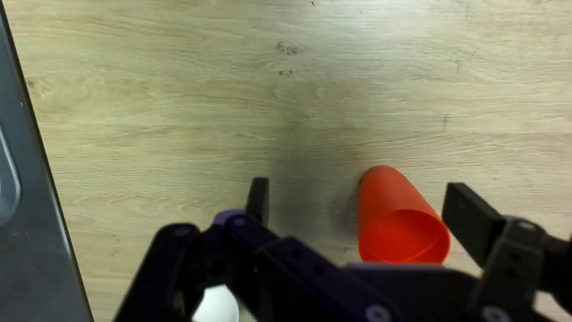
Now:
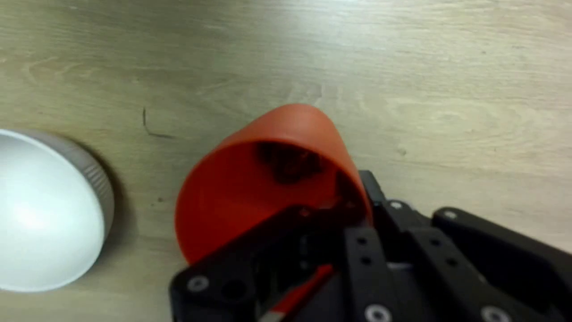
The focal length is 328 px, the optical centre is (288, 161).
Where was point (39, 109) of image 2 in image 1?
hidden
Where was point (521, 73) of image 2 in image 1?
[527, 191]
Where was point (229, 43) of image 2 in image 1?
[307, 187]
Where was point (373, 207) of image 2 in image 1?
on the gripper
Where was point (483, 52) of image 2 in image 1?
[495, 180]
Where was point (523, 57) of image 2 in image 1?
[528, 181]
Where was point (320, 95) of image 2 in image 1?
hidden
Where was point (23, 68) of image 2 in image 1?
[177, 211]
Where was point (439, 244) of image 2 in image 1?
on the gripper
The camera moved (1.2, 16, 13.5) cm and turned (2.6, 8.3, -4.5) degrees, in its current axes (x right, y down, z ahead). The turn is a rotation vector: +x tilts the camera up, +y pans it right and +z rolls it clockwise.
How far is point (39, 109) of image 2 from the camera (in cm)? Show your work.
Same point in image 1: hidden, so can't triangulate
Depth ≈ 31.0 cm
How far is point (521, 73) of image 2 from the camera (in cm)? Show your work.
Same point in image 1: (527, 191)
Lens distortion: small
With the camera's turn undone = (527, 191) rotated by (-2.6, -8.3, 4.5) degrees = (459, 218)
Shift in y = 218 - 73 = 145 px
Pixels from centre = 218 - 161 = 57 px
Depth = (focal length * move down - pixels from centre * move ahead) / shift = (328 * 16 - 57 * 13.5) / 145 = (5248 - 769.5) / 145 = 4478.5 / 145 = 30.9 cm
